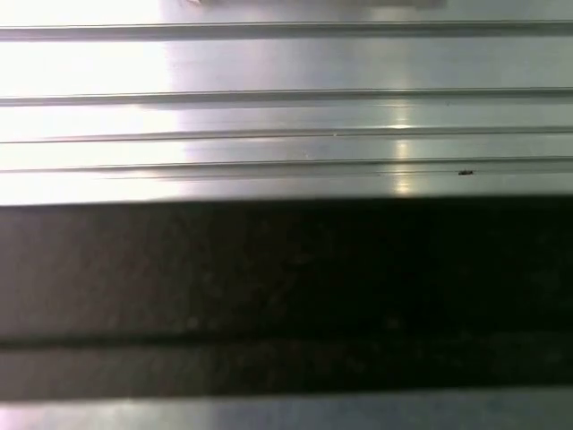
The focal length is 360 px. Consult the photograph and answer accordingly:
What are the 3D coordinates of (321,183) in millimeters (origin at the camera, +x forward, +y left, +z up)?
(204, -21, 20)

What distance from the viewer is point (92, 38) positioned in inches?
7.82

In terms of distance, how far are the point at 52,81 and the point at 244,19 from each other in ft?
0.38

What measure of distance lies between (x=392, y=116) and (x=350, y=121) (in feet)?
0.08

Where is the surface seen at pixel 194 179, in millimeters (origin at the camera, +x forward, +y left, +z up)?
(204, 52, 22)

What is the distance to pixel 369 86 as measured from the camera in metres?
0.20

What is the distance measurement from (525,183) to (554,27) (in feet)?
0.30

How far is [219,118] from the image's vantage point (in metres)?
0.20

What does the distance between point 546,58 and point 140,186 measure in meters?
0.25

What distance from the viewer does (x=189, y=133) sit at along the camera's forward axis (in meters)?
0.20

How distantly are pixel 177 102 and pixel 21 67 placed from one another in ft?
0.29

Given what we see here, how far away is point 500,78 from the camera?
0.20 metres

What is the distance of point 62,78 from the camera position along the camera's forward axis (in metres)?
0.20

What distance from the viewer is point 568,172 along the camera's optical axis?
0.21 metres

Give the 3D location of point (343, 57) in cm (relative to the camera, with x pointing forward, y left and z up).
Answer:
(20.2, -3.4, 9.2)

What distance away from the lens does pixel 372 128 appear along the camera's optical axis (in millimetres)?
205

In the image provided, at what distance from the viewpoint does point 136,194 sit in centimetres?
20.2

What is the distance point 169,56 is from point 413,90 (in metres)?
0.14
